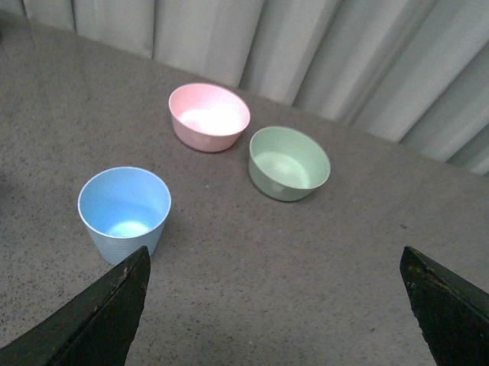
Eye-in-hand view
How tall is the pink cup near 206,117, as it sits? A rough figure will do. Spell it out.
five centimetres
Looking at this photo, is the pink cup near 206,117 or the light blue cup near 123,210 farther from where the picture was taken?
the pink cup
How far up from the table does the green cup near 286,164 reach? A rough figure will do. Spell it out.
four centimetres
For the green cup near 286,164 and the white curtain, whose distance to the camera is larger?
the white curtain
